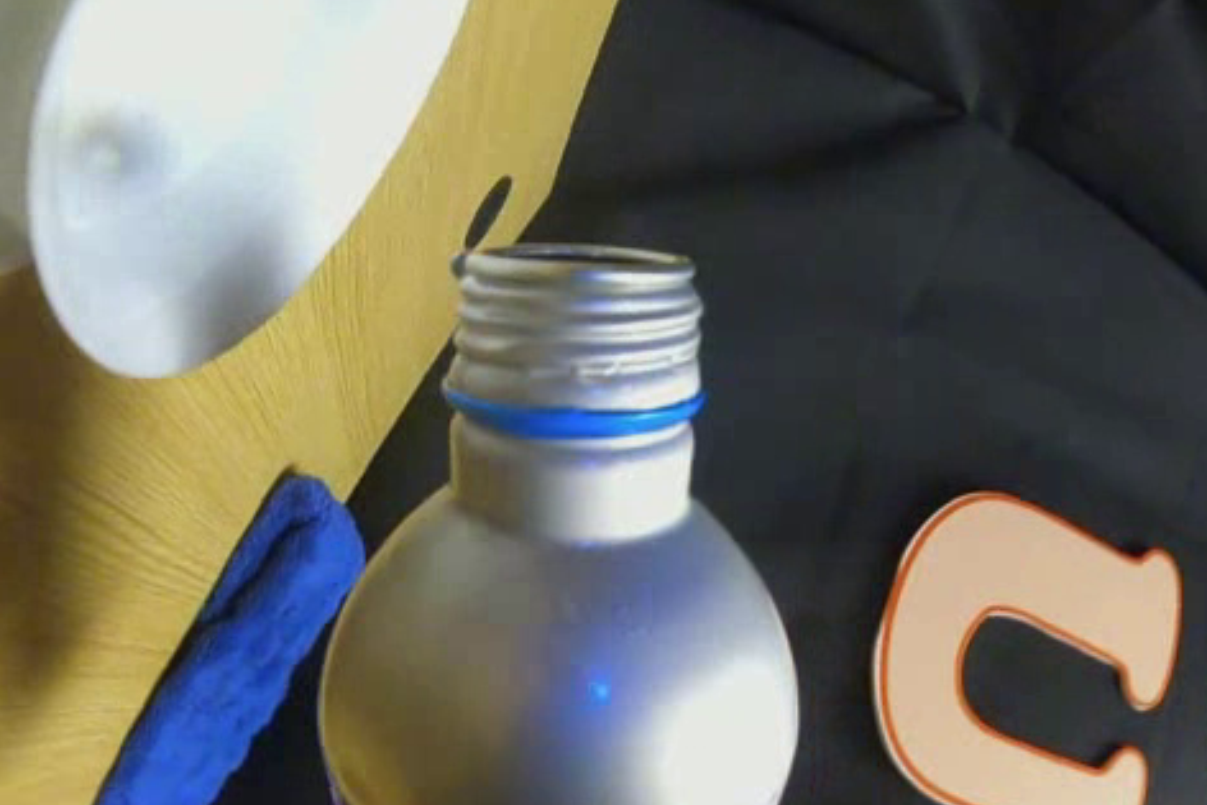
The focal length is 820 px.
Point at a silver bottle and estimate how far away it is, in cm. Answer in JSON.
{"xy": [558, 663], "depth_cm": 8.2}
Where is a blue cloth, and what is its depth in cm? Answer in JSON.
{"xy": [285, 578], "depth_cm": 30.8}
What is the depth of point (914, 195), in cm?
50.7
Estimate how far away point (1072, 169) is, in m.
0.481
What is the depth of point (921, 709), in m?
0.432
